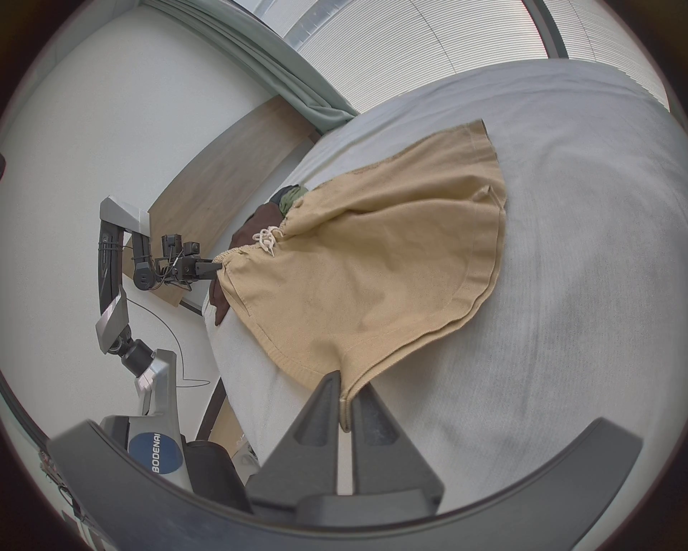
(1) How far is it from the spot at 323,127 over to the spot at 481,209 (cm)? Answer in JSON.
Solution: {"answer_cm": 141.8}
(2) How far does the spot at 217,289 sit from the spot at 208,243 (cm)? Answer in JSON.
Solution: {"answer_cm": 45.7}
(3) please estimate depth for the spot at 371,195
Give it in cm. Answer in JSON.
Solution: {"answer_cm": 21.9}
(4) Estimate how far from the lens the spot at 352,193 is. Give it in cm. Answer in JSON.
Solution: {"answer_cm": 25.8}
